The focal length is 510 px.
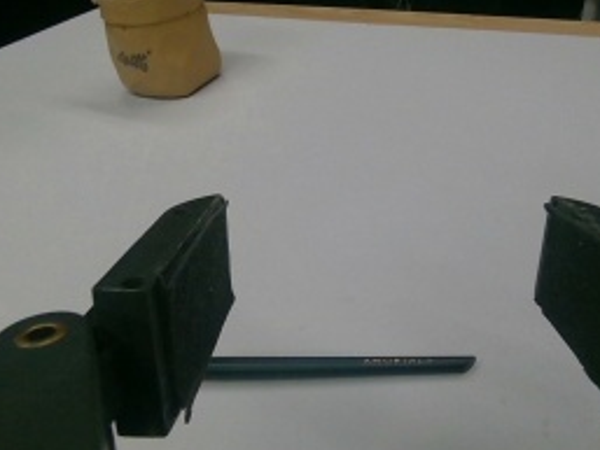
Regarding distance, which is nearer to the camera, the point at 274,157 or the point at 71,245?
the point at 71,245

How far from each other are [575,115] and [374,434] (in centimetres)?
22.5

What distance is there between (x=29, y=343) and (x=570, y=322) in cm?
8.7

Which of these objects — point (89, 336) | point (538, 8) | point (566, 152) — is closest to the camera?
point (89, 336)

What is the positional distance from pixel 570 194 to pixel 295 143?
15.9cm

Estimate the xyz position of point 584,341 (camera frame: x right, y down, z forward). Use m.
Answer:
(0.050, 0.021, 0.085)

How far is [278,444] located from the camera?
6.42 inches

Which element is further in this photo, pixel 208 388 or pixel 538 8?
pixel 538 8

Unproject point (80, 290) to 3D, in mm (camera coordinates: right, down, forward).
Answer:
(-100, 30, 241)

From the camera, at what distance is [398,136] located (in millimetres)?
298

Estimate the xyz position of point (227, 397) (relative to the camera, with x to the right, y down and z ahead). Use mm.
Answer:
(-25, 60, 181)

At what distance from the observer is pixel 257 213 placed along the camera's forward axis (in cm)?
26.4

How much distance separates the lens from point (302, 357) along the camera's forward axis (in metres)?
0.182

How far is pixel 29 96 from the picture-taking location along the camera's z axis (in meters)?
0.455

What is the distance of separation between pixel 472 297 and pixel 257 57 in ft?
1.055

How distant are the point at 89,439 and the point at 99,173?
0.297 meters

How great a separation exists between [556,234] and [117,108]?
1.232 feet

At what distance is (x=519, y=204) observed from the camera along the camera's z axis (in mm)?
230

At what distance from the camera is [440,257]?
0.700 feet

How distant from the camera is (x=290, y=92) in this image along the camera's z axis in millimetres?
375

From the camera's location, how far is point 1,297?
24.8 centimetres

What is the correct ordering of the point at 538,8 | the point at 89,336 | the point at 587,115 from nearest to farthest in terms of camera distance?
the point at 89,336 → the point at 587,115 → the point at 538,8

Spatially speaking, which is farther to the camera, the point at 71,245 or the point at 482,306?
the point at 71,245
